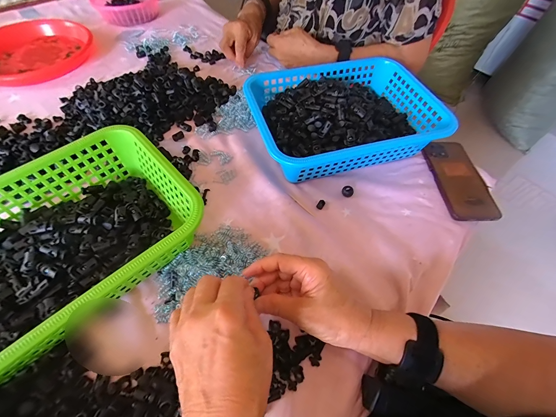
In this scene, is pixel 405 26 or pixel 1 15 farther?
pixel 1 15

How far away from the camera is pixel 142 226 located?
34.2 centimetres

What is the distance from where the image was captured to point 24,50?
60.3 centimetres

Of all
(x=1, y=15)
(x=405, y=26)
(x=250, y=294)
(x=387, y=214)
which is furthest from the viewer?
(x=1, y=15)

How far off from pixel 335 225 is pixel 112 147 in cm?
34.0

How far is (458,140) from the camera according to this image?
150.8cm

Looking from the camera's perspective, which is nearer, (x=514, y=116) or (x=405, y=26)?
(x=405, y=26)

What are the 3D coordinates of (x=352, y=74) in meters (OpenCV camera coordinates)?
(0.143, -0.255, 0.502)

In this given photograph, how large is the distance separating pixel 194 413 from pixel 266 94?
45.6cm

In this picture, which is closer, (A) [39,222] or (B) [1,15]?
(A) [39,222]

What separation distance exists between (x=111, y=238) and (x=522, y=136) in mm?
1633

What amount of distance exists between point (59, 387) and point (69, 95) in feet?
1.673

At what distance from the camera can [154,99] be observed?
479 mm

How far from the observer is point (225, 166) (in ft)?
1.433

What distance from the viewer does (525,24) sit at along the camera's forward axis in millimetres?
1286

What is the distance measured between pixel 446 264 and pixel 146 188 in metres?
0.445

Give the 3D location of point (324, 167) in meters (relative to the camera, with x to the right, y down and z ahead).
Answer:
(0.069, -0.062, 0.394)

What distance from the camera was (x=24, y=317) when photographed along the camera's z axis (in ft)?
0.927

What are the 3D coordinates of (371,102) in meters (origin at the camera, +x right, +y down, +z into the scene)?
(0.173, -0.197, 0.488)

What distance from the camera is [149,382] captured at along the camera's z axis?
0.265 metres

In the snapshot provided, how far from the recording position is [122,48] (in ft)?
2.061

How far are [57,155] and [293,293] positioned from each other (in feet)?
1.138

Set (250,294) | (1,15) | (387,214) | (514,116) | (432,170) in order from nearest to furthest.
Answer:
(250,294) < (387,214) < (432,170) < (1,15) < (514,116)
